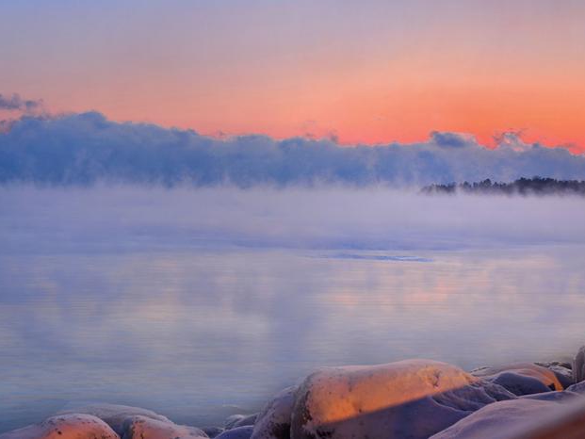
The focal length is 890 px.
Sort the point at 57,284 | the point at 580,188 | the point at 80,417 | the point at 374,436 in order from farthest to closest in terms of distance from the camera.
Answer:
1. the point at 580,188
2. the point at 57,284
3. the point at 80,417
4. the point at 374,436

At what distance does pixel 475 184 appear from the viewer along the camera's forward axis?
17752mm

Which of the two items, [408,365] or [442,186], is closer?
[408,365]

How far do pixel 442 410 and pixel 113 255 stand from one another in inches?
568

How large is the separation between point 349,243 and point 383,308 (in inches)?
227

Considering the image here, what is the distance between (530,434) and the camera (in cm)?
27

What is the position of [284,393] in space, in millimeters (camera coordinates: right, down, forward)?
(-30, 687, 3522)

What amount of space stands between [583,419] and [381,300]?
12.3 meters

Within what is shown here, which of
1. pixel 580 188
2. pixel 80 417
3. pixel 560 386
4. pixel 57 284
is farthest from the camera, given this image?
pixel 580 188

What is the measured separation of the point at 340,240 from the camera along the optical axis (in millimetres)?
17996

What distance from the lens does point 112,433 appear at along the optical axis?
11.6 feet

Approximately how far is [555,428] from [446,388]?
9.82 feet

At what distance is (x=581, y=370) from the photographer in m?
4.39

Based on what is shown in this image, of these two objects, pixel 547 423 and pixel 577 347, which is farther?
pixel 577 347

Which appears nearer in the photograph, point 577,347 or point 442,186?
point 577,347

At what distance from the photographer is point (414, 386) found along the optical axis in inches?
122

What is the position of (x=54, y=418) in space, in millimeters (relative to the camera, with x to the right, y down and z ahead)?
(-935, 782, 3498)

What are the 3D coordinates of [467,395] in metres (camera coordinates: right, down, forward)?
(0.63, 0.63, 3.21)

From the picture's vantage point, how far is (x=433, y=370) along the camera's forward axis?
3.21 m

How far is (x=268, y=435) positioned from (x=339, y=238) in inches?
581

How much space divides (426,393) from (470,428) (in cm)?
72

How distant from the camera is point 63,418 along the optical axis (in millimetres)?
3497

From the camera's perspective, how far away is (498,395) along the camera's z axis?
133 inches
